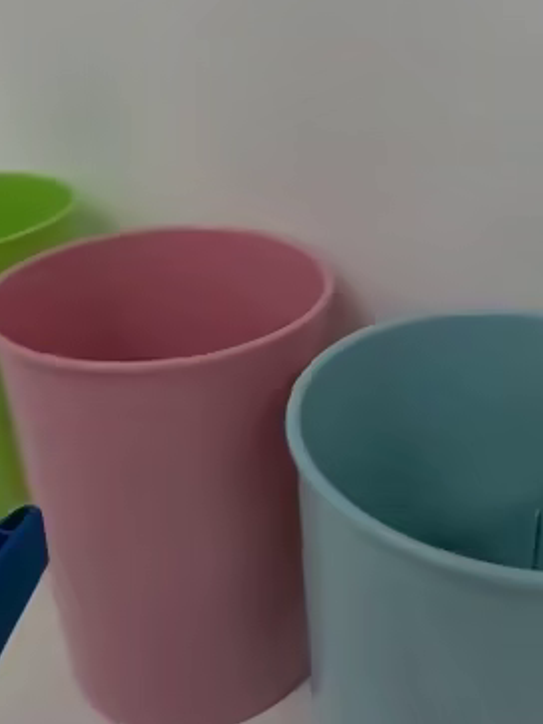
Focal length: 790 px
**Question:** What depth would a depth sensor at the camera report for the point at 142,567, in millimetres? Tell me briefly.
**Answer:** The camera is 372 millimeters from the point at 142,567.

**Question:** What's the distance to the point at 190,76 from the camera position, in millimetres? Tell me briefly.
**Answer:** About 437 millimeters from the camera.

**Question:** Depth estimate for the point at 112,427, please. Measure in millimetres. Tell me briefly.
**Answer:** About 330 millimeters.

